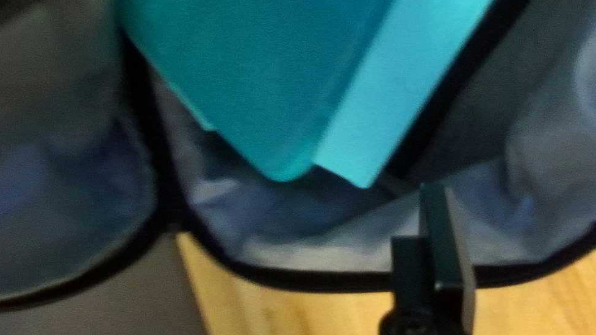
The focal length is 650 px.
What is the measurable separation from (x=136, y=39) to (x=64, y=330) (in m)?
0.446

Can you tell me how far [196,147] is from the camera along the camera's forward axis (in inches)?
10.78

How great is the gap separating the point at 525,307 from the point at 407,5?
193 mm

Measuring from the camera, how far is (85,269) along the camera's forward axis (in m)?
0.243

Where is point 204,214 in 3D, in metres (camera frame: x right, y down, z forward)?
(-0.035, 0.018, 0.255)

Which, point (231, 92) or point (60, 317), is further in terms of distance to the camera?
point (60, 317)

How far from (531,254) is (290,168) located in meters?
0.093

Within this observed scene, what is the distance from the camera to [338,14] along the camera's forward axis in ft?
0.628

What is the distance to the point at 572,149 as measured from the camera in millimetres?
172

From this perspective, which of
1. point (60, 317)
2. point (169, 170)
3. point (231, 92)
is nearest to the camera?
point (231, 92)

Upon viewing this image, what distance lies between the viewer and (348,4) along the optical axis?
0.614 feet

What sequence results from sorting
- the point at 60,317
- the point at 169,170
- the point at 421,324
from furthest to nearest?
the point at 60,317, the point at 169,170, the point at 421,324

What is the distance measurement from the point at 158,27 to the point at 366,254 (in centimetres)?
12.9

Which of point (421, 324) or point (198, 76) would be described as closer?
point (421, 324)

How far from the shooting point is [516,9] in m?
0.220

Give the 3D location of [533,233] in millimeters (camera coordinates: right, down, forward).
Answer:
(68, 19, 181)

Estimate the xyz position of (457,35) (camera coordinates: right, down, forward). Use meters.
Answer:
(0.044, -0.036, 0.172)

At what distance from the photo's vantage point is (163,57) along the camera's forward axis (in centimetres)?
26.9

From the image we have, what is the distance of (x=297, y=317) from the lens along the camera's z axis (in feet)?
1.544

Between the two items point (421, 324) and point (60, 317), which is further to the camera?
point (60, 317)

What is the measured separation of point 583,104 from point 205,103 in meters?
0.145

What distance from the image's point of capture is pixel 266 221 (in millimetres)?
248

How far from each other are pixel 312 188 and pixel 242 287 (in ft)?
0.919
